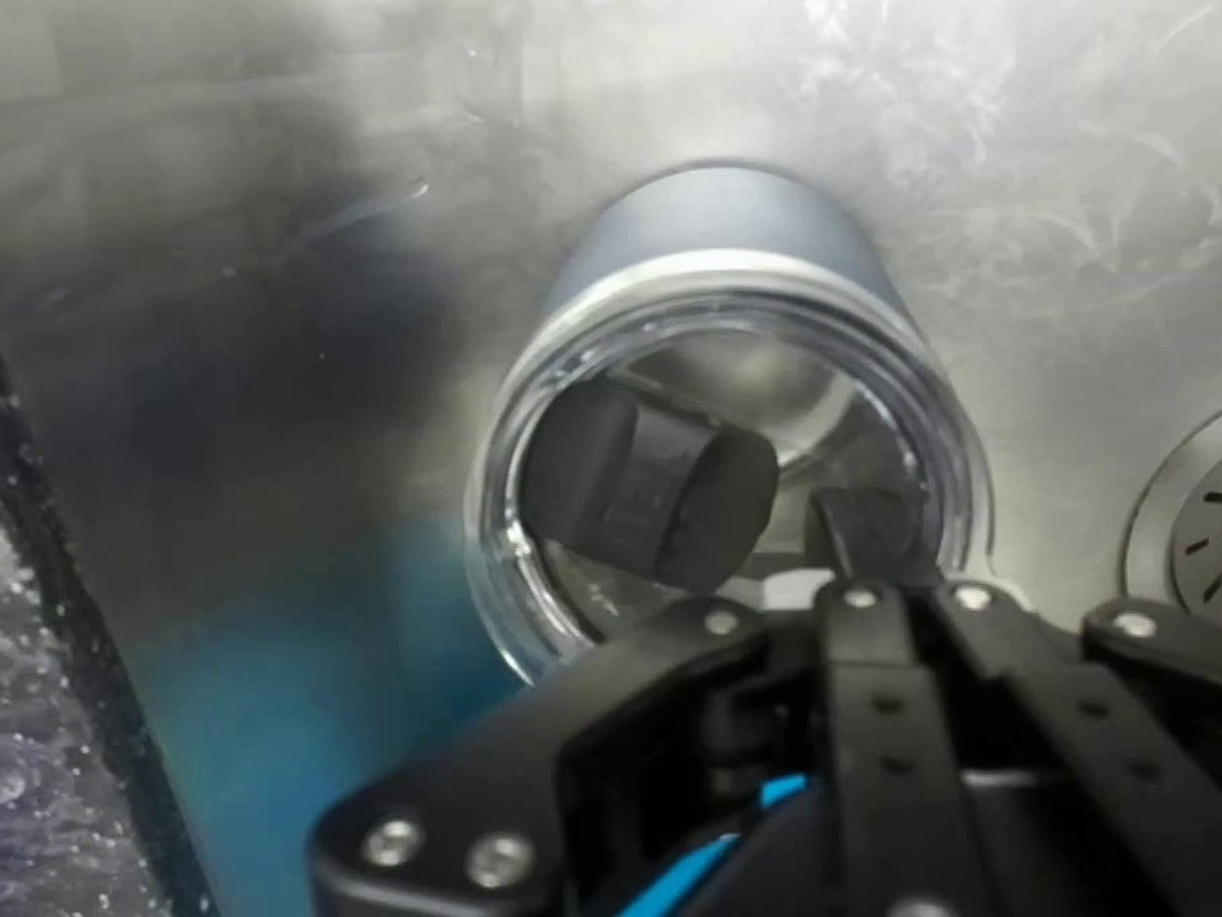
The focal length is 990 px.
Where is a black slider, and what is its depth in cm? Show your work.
Location: (649, 478)
Edges: (531, 444), (763, 528)
Apparent span = √((763 - 531)² + (528 - 444)²) = 247 px
True span ≈ 4.4 cm
Depth = focal length · true span / apparent span = 990 · 4.4 / 247 = 17.6 cm
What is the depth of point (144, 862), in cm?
16.7
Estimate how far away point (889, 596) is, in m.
0.128
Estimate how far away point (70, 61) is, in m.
0.167
